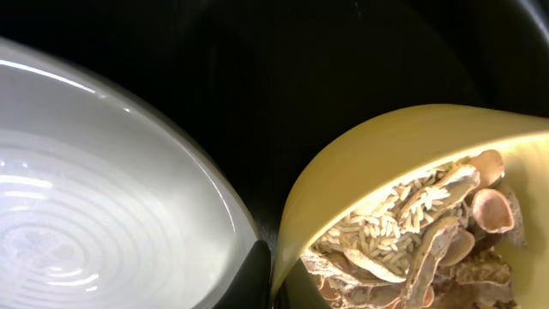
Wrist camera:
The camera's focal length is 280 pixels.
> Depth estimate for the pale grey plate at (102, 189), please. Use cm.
That's 10.0 centimetres.
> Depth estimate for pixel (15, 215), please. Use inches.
Looks like 4.2 inches.
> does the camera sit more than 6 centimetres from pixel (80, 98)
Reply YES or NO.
YES
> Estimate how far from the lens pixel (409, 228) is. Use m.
Looks like 0.096 metres.
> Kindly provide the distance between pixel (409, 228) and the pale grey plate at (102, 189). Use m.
It's about 0.110 metres.
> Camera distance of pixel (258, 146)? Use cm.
10.2 centimetres from the camera.
